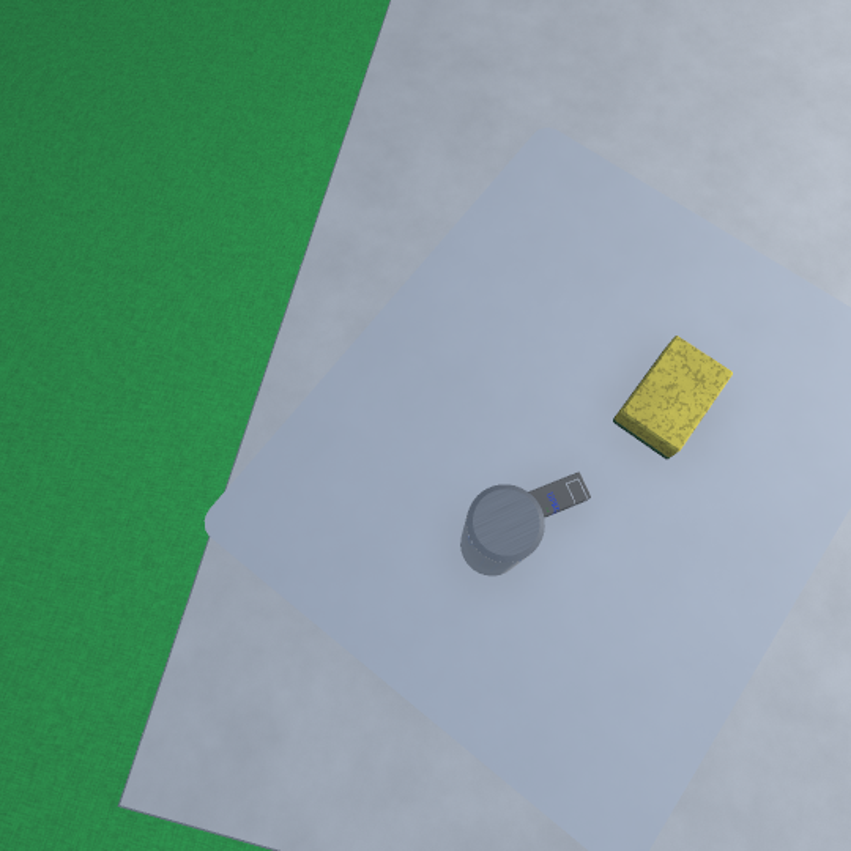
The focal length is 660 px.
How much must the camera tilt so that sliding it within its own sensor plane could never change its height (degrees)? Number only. 17
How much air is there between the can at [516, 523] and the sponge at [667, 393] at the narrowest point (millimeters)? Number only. 132
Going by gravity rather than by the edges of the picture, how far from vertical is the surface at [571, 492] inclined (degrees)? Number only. 89
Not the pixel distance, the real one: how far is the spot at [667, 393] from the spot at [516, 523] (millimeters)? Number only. 222
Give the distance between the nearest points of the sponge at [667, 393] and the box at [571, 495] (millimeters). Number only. 62
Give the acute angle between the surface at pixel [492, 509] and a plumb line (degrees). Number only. 90
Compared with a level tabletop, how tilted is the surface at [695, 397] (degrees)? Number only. 0
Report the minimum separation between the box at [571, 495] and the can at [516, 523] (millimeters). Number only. 9
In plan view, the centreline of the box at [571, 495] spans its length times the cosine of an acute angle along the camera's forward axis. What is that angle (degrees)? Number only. 72
